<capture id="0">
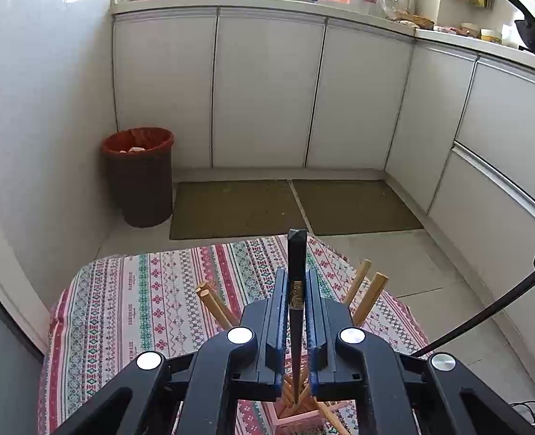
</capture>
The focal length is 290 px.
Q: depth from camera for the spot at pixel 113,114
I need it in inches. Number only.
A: 38.6
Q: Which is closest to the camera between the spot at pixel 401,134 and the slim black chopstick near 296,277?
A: slim black chopstick near 296,277
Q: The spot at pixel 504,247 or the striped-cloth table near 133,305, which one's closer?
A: striped-cloth table near 133,305
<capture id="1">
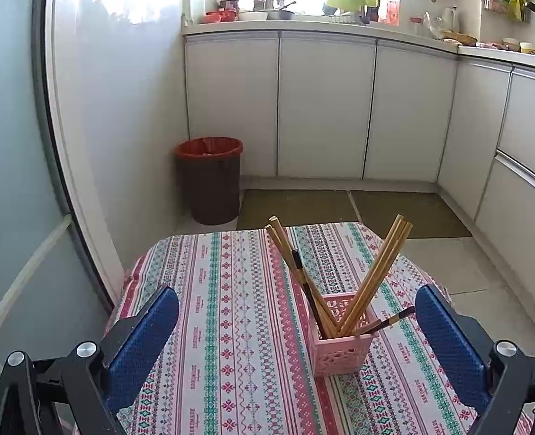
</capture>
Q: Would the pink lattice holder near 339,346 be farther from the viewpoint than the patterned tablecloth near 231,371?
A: no
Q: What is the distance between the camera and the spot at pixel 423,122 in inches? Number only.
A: 45.1
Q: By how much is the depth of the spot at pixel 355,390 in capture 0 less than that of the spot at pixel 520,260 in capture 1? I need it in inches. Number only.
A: 24.3
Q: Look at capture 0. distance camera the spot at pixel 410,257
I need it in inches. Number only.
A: 37.8
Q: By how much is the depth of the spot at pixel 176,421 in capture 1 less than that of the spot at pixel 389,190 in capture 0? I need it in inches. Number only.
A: 40.0
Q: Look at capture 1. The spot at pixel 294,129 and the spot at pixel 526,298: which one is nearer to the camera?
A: spot at pixel 526,298
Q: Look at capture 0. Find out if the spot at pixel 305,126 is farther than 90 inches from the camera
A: no
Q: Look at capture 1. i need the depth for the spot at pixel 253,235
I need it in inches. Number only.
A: 25.2
